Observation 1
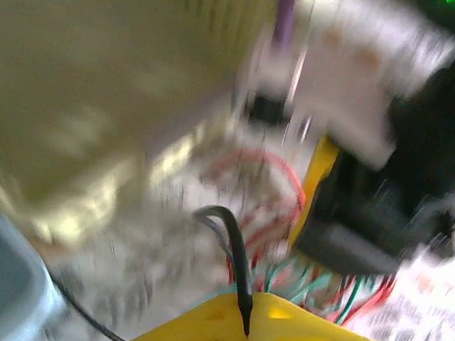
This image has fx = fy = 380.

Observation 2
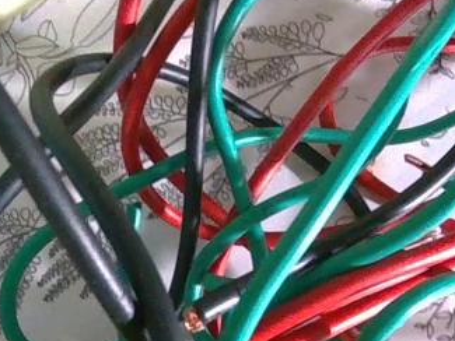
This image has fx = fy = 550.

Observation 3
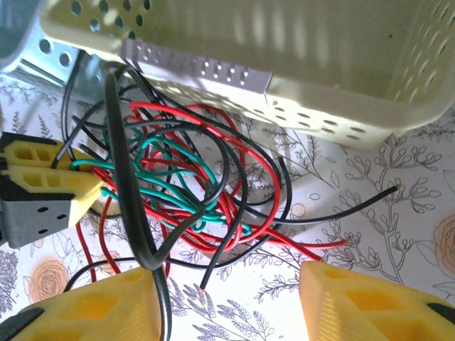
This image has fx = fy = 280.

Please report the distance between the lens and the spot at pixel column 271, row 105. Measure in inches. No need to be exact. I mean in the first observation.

~7 inches

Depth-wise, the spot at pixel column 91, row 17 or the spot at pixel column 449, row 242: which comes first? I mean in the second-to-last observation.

The spot at pixel column 449, row 242

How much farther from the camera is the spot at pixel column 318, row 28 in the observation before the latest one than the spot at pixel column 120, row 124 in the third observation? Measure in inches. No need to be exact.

2 inches

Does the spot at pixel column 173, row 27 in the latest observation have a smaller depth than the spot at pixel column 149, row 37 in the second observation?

No

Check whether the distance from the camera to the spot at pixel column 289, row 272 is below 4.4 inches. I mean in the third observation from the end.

No

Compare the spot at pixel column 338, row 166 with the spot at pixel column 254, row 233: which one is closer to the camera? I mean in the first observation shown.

The spot at pixel column 338, row 166

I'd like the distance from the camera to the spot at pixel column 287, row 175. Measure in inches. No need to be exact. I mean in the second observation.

~5 inches

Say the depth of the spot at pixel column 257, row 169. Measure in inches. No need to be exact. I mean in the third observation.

~8 inches

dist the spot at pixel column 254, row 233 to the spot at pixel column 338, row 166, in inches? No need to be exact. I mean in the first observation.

~4 inches

